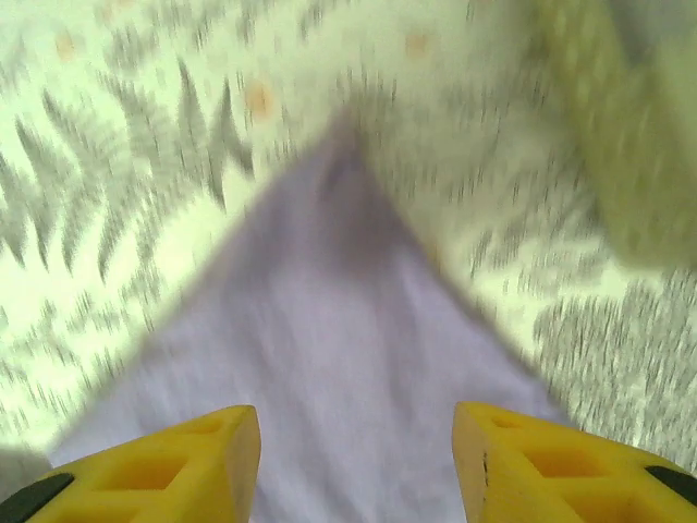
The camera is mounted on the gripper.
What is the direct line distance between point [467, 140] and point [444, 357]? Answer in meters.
Approx. 0.095 meters
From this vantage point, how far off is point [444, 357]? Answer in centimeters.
Approx. 17.8 centimeters
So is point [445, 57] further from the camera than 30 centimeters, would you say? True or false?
False
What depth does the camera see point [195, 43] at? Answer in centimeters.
Approx. 20.7 centimeters
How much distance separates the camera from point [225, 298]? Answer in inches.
Approx. 7.5 inches
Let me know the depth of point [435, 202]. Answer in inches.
Approx. 7.3 inches
